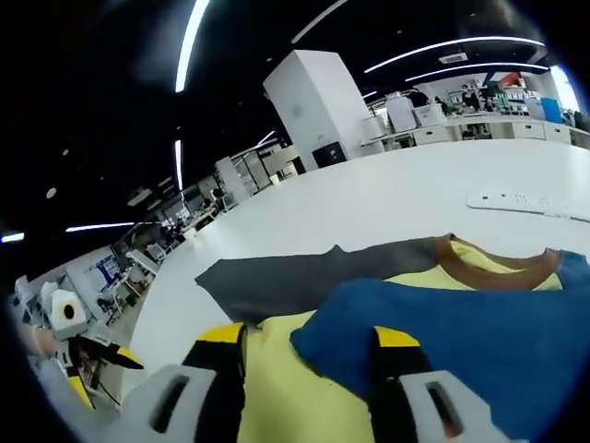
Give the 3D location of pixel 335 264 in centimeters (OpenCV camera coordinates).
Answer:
(3.4, 3.2, 21.8)

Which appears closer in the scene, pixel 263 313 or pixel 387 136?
pixel 263 313

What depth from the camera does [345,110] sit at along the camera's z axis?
2239 mm

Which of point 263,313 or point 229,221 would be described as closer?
point 263,313

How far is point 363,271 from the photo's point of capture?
18.5 centimetres

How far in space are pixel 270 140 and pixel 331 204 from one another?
5579mm

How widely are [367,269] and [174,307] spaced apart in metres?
0.357

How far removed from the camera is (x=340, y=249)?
0.780ft

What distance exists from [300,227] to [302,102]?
8.673 ft

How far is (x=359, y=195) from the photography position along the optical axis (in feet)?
1.361

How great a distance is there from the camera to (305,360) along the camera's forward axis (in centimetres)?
11.9

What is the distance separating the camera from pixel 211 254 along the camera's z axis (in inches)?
20.32

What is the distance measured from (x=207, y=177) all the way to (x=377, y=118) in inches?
205.87

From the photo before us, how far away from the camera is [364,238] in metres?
0.250

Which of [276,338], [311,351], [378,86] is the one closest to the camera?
[311,351]

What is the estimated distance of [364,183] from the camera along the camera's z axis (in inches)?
19.20

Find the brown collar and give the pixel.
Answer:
(489, 272)

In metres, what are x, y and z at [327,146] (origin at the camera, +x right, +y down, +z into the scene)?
(0.288, -1.141, 2.269)
